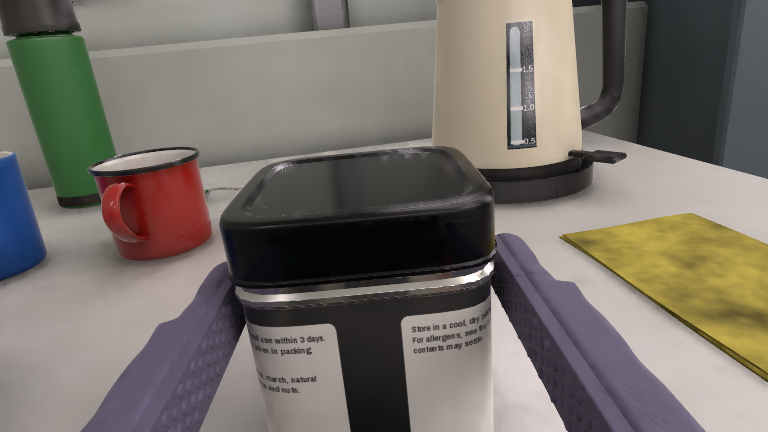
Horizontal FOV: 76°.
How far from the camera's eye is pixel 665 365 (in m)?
0.231

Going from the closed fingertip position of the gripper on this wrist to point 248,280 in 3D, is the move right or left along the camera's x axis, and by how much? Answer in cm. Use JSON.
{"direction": "left", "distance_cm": 3.0}

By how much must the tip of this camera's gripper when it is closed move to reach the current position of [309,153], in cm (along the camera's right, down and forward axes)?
(-11.6, -12.0, 62.6)

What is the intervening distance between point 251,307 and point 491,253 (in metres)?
0.067

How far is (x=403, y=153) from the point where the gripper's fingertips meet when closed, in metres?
0.048

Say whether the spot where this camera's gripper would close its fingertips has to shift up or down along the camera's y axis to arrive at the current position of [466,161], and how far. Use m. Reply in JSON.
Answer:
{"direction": "up", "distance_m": 0.036}

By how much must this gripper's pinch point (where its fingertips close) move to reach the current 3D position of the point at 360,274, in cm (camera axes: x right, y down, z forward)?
(-0.1, -0.3, -4.1)

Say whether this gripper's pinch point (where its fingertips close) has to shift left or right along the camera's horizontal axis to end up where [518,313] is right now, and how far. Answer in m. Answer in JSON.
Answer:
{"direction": "right", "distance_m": 0.042}

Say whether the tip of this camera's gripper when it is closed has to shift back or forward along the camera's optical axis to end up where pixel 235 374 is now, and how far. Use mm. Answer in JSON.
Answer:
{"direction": "forward", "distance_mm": 88}

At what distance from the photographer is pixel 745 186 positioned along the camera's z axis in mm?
451

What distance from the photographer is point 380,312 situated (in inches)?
5.19

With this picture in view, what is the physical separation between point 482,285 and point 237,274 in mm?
66

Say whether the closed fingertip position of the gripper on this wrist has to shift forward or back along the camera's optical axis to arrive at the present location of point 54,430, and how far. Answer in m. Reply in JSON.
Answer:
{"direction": "forward", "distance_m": 0.060}

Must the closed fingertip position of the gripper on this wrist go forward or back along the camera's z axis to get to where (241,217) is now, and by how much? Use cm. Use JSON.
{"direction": "back", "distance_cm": 3.9}

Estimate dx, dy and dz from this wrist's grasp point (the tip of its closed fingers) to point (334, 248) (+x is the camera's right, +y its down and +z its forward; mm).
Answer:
(-7, -10, -43)

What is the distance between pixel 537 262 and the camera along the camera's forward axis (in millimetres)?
143

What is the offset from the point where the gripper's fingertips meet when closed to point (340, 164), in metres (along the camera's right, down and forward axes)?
(-0.011, -0.037, 0.011)

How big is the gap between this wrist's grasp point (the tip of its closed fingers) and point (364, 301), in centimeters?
3.7

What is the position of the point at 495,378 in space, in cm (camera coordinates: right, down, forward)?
(5.3, 7.8, 23.4)

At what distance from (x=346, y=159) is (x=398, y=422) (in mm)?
94
